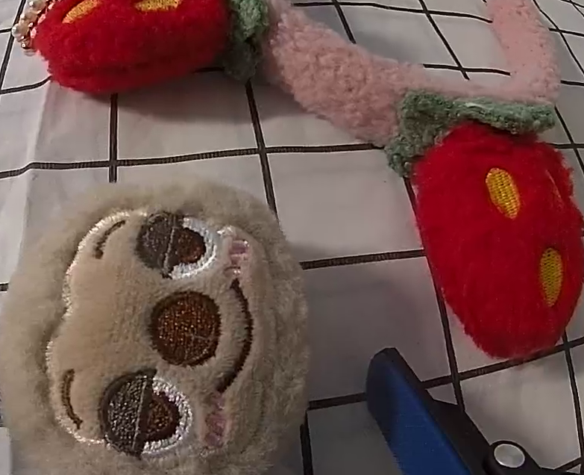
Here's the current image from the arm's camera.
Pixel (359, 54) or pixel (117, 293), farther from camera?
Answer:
Pixel (359, 54).
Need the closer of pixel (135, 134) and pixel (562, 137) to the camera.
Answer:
Pixel (135, 134).
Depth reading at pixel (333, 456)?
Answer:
About 4.4 inches.
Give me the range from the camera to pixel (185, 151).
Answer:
About 5.6 inches.
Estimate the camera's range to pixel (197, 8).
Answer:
About 5.0 inches.
